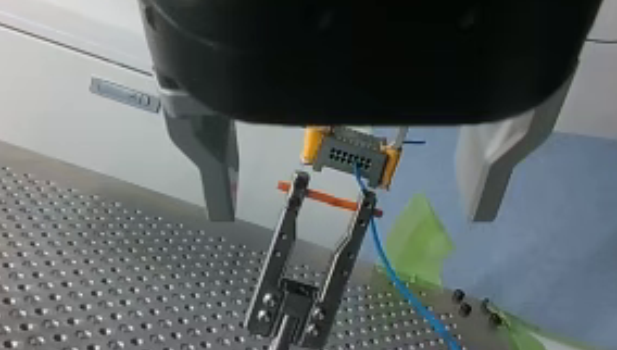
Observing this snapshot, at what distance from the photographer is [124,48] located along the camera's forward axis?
1097 millimetres

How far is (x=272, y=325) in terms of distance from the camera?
248mm

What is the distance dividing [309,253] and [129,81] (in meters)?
0.578

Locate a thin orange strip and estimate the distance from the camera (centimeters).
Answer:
(324, 196), 23.9 centimeters

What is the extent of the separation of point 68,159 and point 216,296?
0.719 meters

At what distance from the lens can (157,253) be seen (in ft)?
1.728

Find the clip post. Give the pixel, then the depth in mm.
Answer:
[296, 298], 245 mm

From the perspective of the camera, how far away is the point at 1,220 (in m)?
0.491

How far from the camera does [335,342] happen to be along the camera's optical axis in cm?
48.7

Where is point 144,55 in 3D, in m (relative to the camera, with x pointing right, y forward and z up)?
(-0.273, 1.099, 0.199)

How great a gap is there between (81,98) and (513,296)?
0.737 meters

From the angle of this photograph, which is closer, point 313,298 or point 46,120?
point 313,298

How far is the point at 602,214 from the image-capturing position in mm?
961

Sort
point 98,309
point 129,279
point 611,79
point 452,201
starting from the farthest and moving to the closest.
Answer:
point 611,79
point 452,201
point 129,279
point 98,309

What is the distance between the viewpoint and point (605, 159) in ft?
3.480

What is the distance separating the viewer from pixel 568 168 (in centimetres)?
104.0

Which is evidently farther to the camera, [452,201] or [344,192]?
[344,192]

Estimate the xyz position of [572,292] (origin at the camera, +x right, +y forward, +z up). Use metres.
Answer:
(0.336, 0.848, -0.150)

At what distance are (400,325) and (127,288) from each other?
23.1cm
